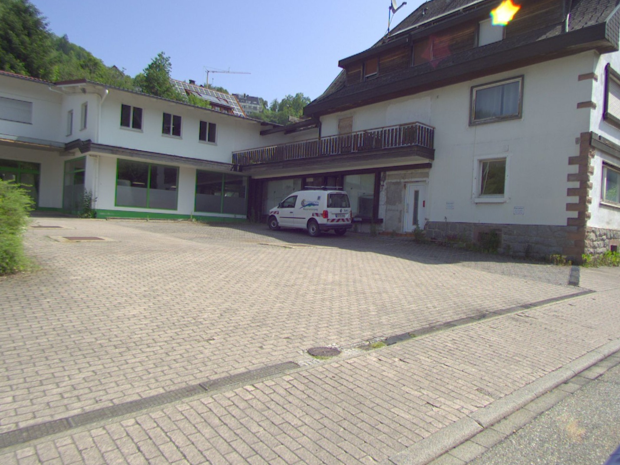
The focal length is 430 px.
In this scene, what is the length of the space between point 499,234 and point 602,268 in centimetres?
319

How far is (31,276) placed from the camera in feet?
21.5

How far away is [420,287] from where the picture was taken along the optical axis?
27.4 feet

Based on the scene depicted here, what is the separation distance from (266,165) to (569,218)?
47.7 feet

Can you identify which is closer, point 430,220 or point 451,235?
point 451,235

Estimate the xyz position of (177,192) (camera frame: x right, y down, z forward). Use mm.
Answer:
(-7416, -2150, 23750)

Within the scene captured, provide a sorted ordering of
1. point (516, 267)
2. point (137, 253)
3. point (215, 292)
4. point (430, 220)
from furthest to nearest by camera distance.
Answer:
point (430, 220), point (516, 267), point (137, 253), point (215, 292)

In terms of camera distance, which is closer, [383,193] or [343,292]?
[343,292]

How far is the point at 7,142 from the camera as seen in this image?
21.1 metres

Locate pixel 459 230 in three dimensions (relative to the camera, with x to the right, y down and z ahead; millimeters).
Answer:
(5655, -75, 16554)

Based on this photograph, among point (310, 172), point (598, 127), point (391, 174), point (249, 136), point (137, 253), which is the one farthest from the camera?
point (249, 136)

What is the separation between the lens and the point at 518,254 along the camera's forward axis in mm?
14551

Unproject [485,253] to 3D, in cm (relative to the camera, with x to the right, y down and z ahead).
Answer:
(570, 67, 1428)

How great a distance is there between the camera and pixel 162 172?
96.1ft

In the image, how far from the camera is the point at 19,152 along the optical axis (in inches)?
956

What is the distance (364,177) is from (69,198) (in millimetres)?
16315

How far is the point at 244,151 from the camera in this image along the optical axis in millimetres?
26410

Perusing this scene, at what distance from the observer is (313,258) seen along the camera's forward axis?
10.6 m

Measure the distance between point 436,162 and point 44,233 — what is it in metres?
14.1

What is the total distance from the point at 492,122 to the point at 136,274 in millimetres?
13457

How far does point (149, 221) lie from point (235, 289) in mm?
16821

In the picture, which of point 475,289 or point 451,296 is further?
point 475,289

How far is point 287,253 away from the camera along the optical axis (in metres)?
11.0
